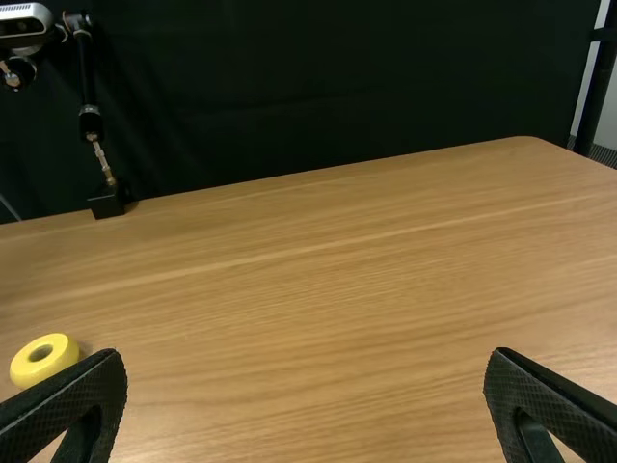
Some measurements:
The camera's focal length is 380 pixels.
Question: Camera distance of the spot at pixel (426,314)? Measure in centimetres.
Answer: 31.5

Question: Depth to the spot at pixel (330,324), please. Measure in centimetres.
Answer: 31.9

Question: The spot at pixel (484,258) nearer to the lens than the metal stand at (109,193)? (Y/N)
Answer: Y

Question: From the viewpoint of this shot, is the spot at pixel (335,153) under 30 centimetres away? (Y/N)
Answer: N

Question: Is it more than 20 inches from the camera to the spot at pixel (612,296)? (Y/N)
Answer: N

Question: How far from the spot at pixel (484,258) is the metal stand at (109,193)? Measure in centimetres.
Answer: 52.2

